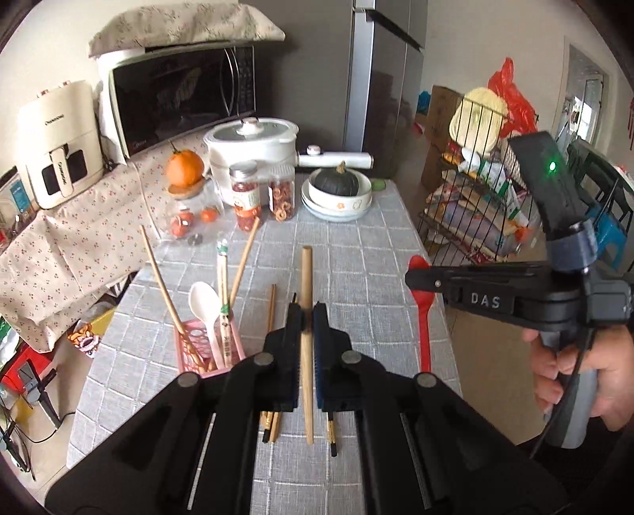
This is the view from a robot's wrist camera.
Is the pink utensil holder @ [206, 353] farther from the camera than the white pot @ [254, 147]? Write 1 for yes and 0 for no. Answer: 0
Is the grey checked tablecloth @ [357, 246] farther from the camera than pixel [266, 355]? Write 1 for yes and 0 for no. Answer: 1
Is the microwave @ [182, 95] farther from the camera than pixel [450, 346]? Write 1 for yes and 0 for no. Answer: 1
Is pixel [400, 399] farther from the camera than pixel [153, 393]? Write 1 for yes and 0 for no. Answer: 0
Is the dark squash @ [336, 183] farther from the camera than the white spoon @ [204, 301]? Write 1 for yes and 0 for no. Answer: 1
